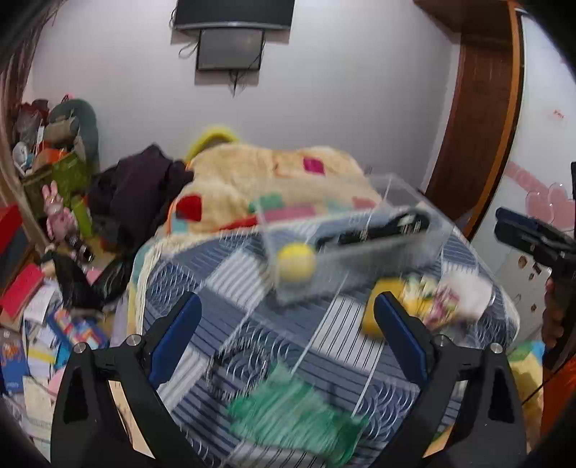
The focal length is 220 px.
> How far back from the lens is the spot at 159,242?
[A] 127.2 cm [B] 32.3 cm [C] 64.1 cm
[B] 32.3 cm
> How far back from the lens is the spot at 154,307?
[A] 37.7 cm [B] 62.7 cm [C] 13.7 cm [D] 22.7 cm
[D] 22.7 cm
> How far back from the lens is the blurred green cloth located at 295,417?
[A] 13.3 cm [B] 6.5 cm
[A] 13.3 cm
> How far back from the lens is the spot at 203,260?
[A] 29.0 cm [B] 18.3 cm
[A] 29.0 cm
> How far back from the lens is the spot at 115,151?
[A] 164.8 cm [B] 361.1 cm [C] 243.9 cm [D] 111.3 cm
[D] 111.3 cm
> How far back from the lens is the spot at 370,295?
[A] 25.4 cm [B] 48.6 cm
[A] 25.4 cm
